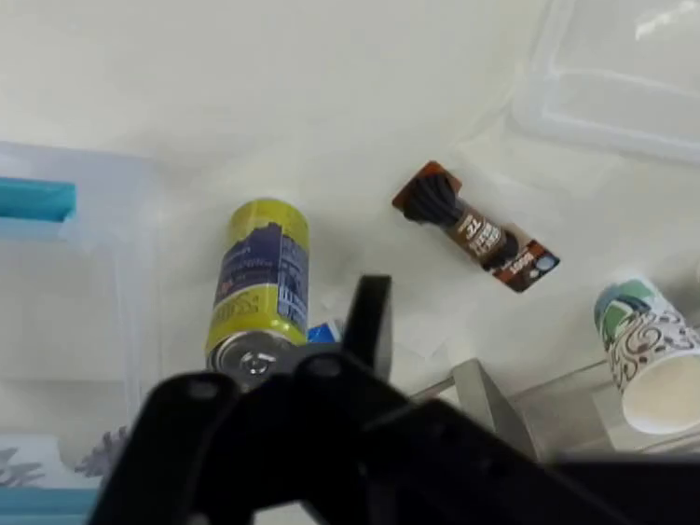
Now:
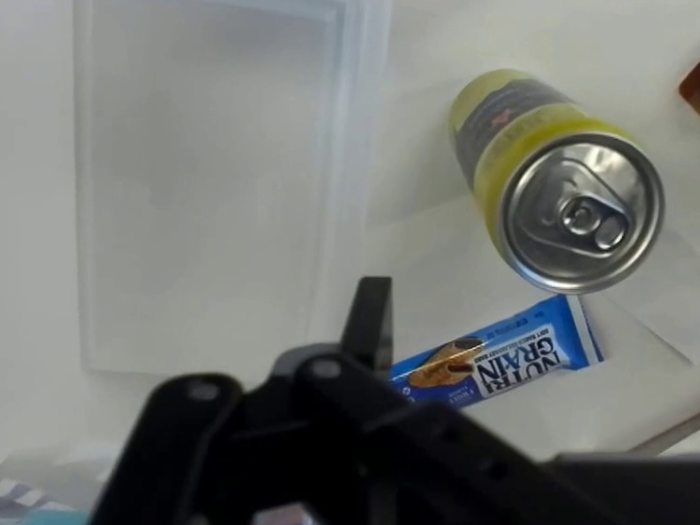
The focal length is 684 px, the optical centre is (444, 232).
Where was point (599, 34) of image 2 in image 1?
[331, 171]
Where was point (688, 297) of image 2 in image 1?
[416, 321]
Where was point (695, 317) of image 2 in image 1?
[423, 332]
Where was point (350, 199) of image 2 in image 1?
[167, 273]
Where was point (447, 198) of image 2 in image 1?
hidden
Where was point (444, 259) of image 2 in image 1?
hidden
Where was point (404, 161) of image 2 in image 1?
[202, 250]
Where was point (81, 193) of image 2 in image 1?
out of view
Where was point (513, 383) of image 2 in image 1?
hidden
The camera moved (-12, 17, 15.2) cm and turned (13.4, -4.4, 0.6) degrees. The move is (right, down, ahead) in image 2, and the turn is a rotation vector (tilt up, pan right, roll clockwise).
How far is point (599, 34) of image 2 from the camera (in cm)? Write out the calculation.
Match in image 1: (331, 171)
Lens distortion: small
Corrected for the turn = (331, 171) rotated by (-13.4, 4.4, -0.6) degrees = (384, 333)
Disparity in y = 333 - 34 = 299 px
Pixels from centre = 333 - 232 = 101 px
Depth = (focal length * move down - pixels from centre * move ahead) / disparity = (684 * 17 - 101 * 15.2) / 299 = (11628 - 1535.2) / 299 = 10092.8 / 299 = 33.8 cm
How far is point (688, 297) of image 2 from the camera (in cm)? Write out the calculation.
Match in image 1: (416, 321)
Lens distortion: small
Corrected for the turn = (416, 321) rotated by (-13.4, 4.4, -0.6) degrees = (471, 492)
Disparity in x = 471 - 688 = -217 px
Pixels from centre = 471 - 444 = 27 px
Depth = (focal length * move right - pixels from centre * move ahead) / disparity = (684 * (-12) - 27 * 15.2) / (-217) = (-8208 - 410.4) / (-217) = -8618.4 / (-217) = 39.7 cm
